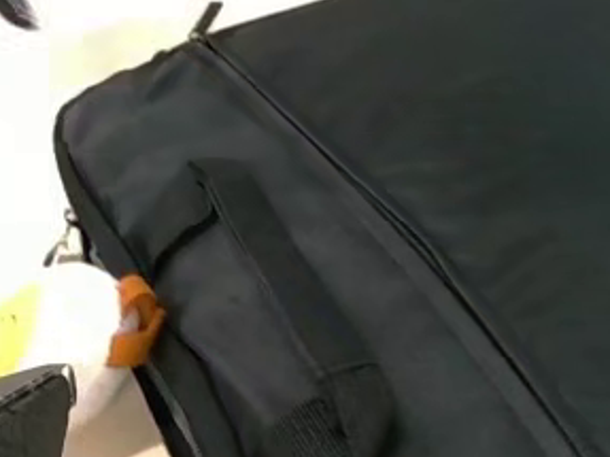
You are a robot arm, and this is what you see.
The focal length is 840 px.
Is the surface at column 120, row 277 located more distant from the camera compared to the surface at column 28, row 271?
no
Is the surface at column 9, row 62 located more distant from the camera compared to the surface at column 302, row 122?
yes
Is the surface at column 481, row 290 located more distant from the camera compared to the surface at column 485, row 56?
no
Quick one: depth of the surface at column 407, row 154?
32.9cm
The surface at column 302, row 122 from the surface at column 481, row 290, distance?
11.2cm
